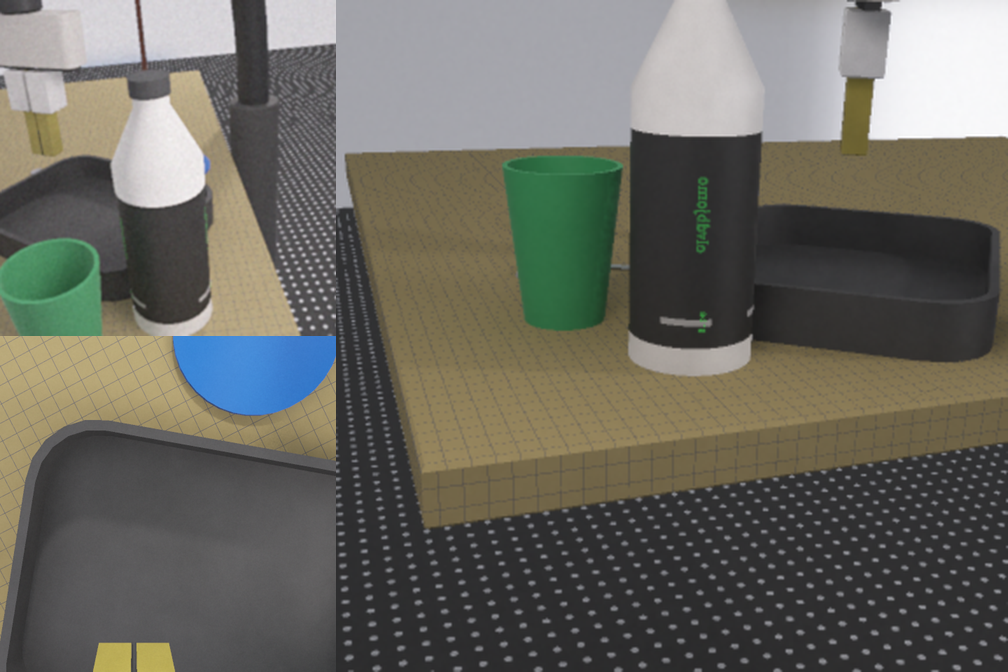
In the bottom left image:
The distance between the camera and the tray at column 212, row 557 comes out to 25 centimeters.
As the crow flies, the spot at column 68, row 530 to the tray at column 212, row 557 is 9 centimeters.
The camera is separated from the spot at column 227, row 387 by 24 centimeters.
